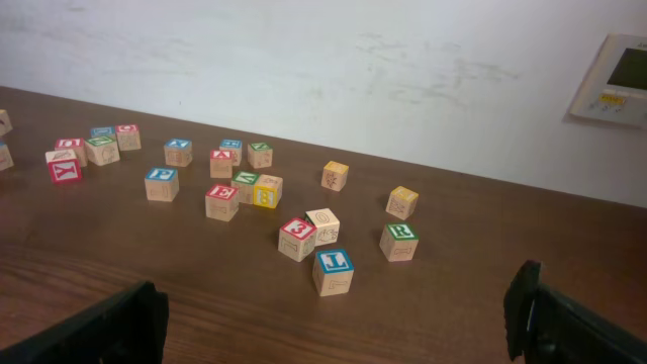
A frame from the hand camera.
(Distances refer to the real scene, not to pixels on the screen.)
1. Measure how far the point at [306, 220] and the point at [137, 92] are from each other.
48 centimeters
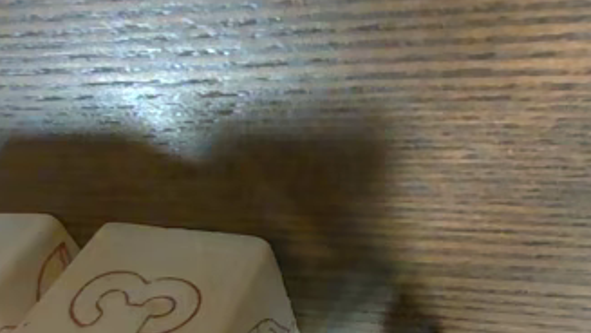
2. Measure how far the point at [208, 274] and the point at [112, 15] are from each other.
4 centimeters
